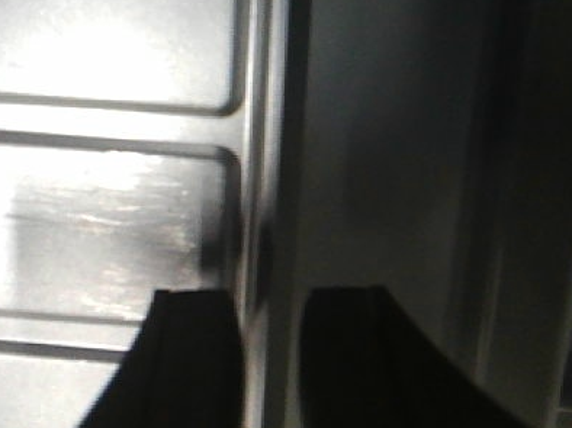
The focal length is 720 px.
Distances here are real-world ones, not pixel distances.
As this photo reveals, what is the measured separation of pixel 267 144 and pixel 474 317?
0.053 metres

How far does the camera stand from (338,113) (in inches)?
5.11

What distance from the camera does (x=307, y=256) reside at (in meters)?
0.142

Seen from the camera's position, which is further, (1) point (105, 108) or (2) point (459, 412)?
(1) point (105, 108)

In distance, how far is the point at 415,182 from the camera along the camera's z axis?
13.3 centimetres

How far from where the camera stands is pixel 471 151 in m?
0.131

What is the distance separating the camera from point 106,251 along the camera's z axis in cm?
14.0

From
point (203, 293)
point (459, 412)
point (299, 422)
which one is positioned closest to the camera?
point (459, 412)

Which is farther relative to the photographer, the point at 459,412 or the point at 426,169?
the point at 426,169

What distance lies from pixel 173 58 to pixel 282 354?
6.3 centimetres

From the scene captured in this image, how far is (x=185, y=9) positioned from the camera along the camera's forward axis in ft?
0.399

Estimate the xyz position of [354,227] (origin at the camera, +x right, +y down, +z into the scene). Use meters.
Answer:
(0.013, 0.002, 0.138)

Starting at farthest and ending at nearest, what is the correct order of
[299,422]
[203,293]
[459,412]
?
[299,422], [203,293], [459,412]

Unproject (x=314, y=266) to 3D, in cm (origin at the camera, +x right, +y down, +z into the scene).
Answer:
(0.6, 1.0, 14.2)

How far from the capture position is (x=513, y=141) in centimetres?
13.1

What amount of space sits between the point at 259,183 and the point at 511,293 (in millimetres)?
53

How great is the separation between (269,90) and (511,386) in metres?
0.076

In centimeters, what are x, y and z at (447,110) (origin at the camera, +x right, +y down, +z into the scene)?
(2.9, -1.8, 12.7)

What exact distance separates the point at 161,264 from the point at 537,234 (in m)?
0.071

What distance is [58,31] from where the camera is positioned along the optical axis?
124 mm

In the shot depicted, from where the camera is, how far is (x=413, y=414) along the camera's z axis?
0.080 m

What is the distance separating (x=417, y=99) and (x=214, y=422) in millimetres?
71

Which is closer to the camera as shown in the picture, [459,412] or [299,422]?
[459,412]
